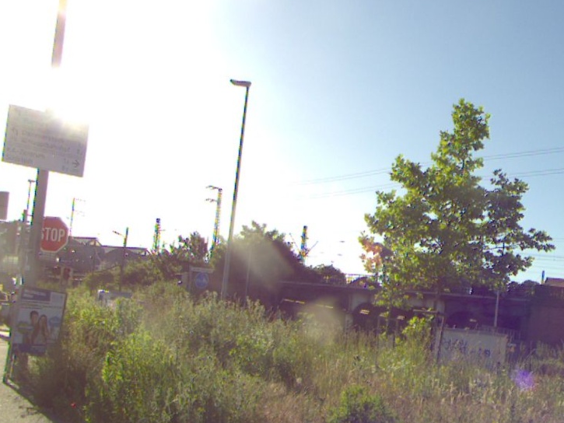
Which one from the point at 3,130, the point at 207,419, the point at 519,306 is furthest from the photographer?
the point at 519,306

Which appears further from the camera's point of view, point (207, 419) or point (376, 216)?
point (376, 216)

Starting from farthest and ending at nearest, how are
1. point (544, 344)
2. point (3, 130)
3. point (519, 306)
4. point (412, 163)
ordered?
1. point (519, 306)
2. point (544, 344)
3. point (412, 163)
4. point (3, 130)

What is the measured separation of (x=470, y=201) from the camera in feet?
56.2

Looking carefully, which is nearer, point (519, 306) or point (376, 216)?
point (376, 216)

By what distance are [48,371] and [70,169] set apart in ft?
10.5

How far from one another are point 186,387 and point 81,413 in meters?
2.01

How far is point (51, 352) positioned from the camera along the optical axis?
9.18 m

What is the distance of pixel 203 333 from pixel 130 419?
586cm

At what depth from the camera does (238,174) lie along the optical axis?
2601 centimetres

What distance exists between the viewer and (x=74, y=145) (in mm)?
11334

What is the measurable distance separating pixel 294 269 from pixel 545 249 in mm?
50586

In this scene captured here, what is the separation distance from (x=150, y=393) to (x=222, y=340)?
16.8 feet

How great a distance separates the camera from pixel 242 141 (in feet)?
85.8

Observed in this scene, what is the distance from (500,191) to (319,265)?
58.4 meters

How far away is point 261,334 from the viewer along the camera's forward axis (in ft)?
37.9

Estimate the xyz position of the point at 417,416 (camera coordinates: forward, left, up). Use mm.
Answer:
(8123, -1466, -2137)

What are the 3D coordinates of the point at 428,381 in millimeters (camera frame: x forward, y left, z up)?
(9669, -1888, -2100)

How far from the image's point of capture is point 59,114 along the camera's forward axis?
11.2 meters

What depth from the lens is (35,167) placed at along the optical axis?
11151mm

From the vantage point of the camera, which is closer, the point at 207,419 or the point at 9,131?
the point at 207,419

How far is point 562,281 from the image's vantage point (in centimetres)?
5386

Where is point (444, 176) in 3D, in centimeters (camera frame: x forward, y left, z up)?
(1753, -373, 78)
